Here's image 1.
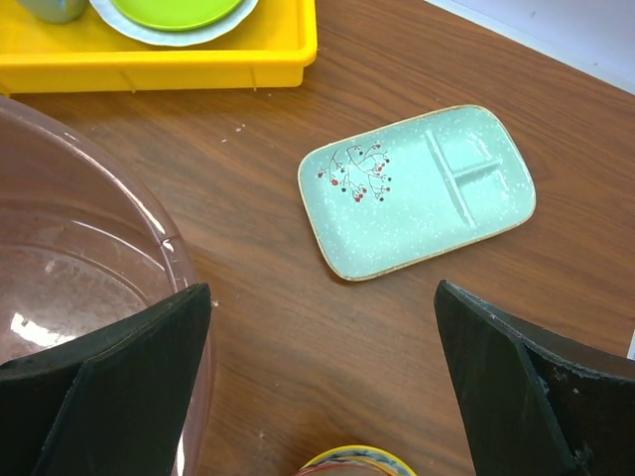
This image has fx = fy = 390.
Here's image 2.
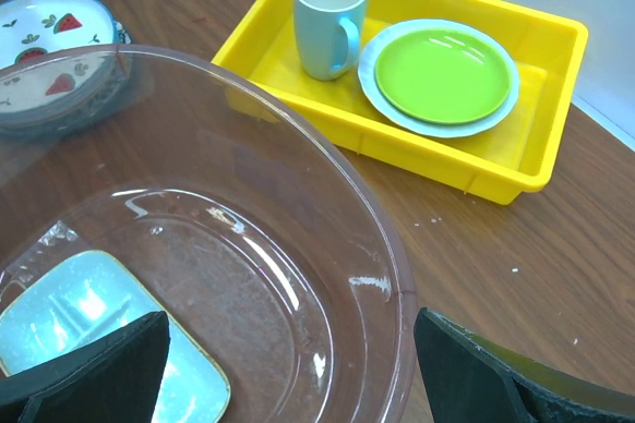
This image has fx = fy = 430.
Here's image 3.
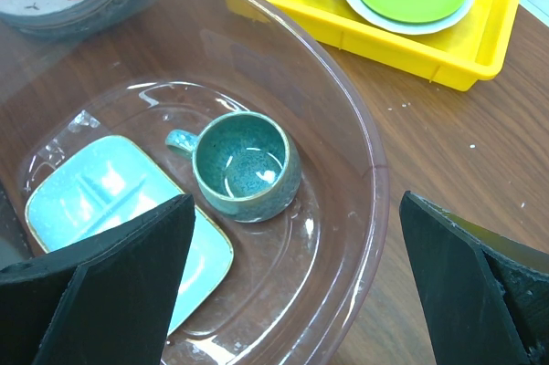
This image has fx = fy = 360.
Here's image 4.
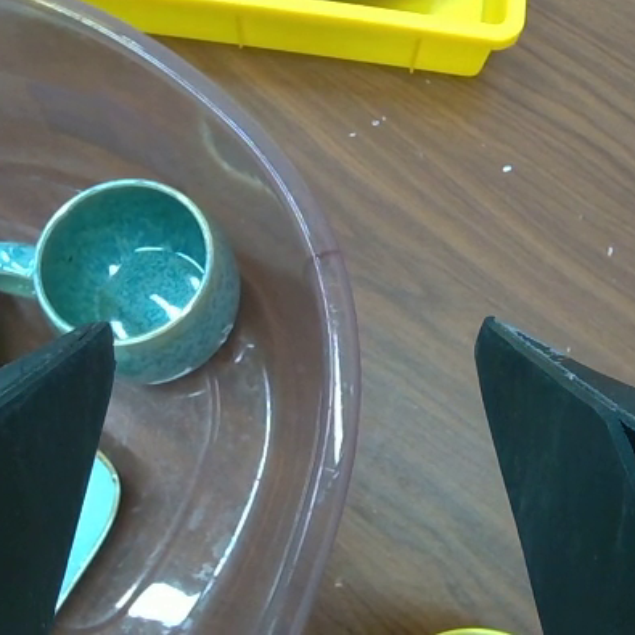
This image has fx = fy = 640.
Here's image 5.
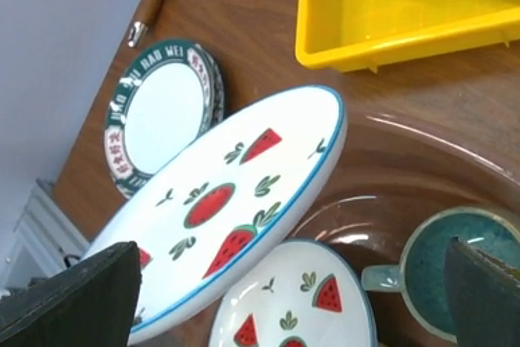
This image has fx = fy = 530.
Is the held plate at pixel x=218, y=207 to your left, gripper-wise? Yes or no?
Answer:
Yes
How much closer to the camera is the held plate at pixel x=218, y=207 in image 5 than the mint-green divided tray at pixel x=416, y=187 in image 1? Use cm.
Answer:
9.8 cm
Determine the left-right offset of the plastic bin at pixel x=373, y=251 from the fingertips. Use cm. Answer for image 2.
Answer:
5.4 cm to the right
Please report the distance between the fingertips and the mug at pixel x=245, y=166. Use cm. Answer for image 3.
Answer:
25.9 cm
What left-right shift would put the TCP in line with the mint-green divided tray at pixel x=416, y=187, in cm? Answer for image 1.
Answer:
9.2 cm to the right
